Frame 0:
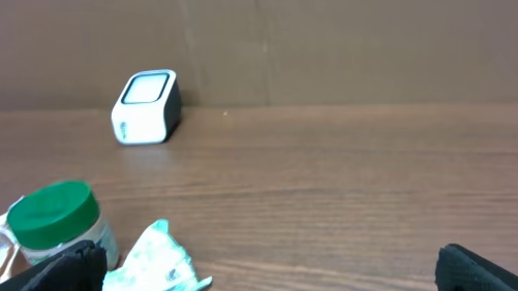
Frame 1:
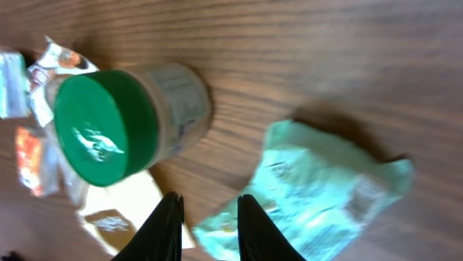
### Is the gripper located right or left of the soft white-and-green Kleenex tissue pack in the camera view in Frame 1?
Left

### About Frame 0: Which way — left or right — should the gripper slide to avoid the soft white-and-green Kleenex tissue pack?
Right

